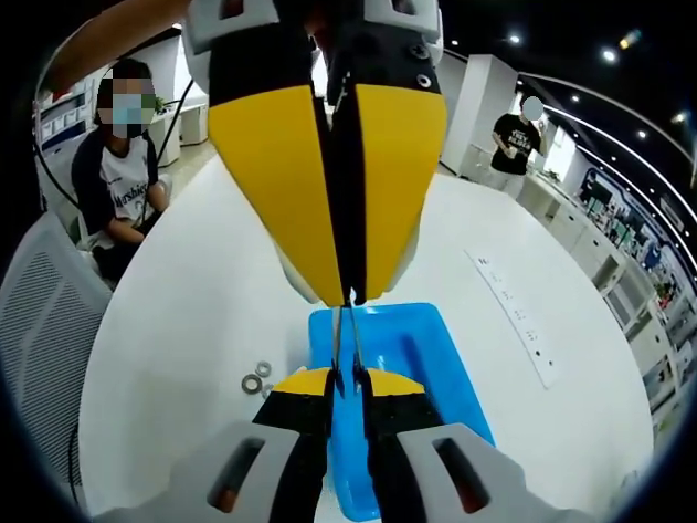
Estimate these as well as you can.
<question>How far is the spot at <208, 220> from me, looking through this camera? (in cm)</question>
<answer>34.1 cm</answer>
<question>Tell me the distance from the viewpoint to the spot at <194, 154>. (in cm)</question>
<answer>274.2 cm</answer>
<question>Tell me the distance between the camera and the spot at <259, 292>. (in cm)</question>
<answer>25.6 cm</answer>
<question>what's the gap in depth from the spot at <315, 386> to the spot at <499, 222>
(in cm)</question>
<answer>46.9 cm</answer>
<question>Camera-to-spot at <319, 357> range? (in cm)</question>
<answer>16.8 cm</answer>
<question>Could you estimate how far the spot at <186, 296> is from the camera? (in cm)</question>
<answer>22.6 cm</answer>
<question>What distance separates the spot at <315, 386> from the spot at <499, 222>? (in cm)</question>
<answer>66.3 cm</answer>
